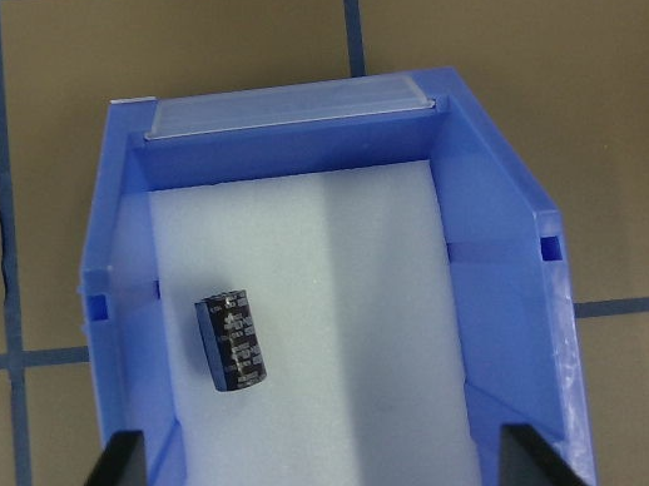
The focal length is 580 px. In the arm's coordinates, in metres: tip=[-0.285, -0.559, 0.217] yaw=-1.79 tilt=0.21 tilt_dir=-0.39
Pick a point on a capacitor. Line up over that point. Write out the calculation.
Capacitor: pixel (237, 366)
Going straight down, the gripper lands at: (284, 354)
Error right in the picture: about -0.028 m
Error up in the picture: about -0.002 m
Picture right, in the arm's axes = (cos(yaw), sin(yaw)) = (cos(-1.79), sin(-1.79)) = (-0.217, -0.976)
Picture up, in the arm's axes = (-sin(yaw), cos(yaw)) = (0.976, -0.217)
Move = error right * picture right + error up * picture up = -0.028 * (-0.217, -0.976) + (-0.002) * (0.976, -0.217) = (0.004, 0.028) m
Target = tip + move = (-0.285, -0.559) + (0.004, 0.028) = (-0.281, -0.531) m
Length of the move = sqrt(0.004^2 + 0.028^2) = 0.028 m
Lined up before the move (within 0.02 m)? 0.028 >= 0.02, so no
